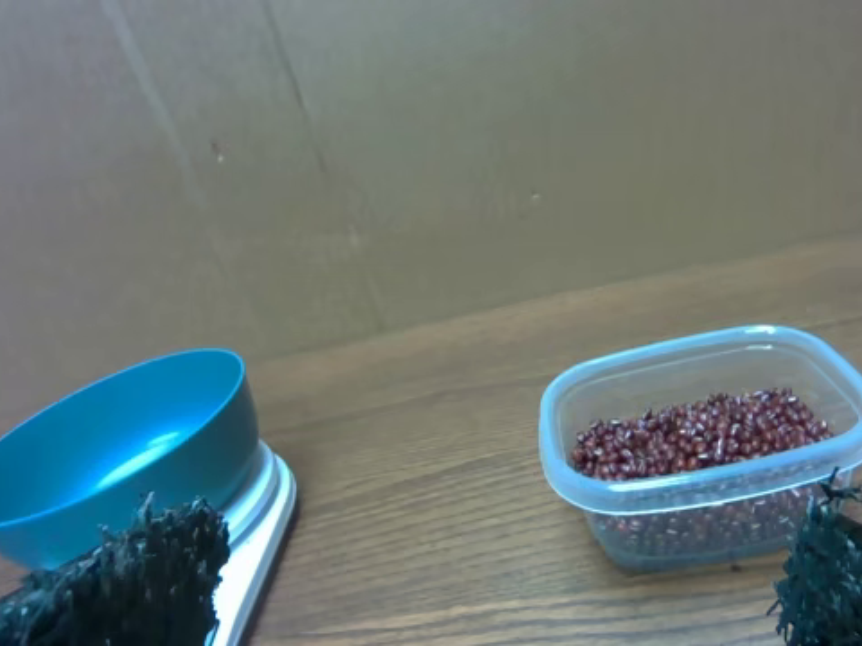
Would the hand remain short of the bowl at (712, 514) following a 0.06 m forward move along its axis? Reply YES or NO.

YES

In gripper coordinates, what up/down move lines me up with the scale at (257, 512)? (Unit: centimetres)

down 18.9 cm

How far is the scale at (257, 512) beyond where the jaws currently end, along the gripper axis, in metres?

~0.207 m

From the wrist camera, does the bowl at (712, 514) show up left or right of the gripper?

right

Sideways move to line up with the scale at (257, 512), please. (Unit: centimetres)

left 16.2 cm

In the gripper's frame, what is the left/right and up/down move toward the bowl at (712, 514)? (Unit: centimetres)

right 8.8 cm, then down 11.7 cm

